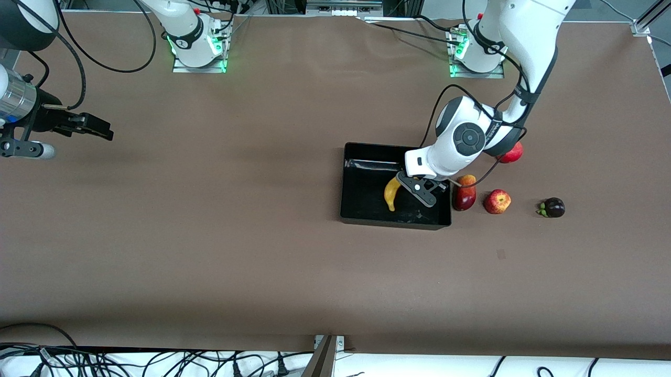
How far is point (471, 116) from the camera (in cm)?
72.9
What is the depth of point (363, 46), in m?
1.273
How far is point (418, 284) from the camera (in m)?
1.020
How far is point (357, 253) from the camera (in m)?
1.047
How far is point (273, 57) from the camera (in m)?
1.280
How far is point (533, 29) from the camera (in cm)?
63.3
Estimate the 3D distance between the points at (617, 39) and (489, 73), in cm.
53.5
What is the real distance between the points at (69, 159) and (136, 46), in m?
0.487
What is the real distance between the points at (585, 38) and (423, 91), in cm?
68.4
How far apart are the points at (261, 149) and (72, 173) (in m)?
0.626
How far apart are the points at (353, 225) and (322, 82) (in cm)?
53.1
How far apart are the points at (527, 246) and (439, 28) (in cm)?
85.8
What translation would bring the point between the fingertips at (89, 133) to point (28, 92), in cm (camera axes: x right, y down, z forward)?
4.1, -3.5, -19.3
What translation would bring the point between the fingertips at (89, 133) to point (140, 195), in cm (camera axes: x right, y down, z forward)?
-9.7, 14.2, 36.3
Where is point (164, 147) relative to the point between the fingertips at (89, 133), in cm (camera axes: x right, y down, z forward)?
-4.6, -1.9, 42.0
